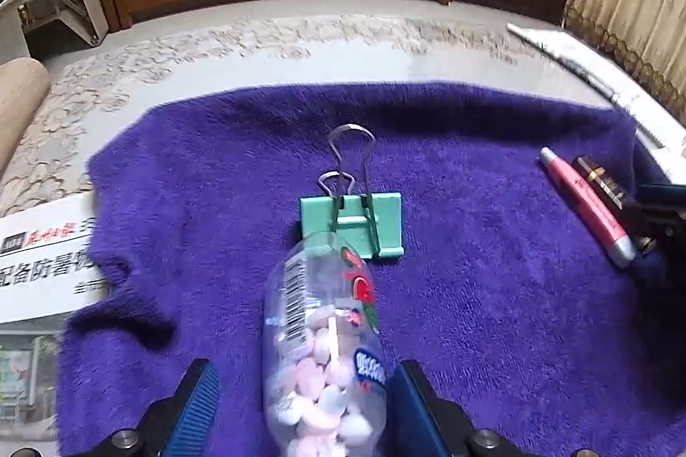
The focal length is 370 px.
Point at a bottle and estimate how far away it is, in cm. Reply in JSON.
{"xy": [326, 410], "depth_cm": 8.9}
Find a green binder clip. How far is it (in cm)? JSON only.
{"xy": [366, 221], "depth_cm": 14.3}
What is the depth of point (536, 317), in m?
0.136
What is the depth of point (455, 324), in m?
0.135
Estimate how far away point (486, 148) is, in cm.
19.2
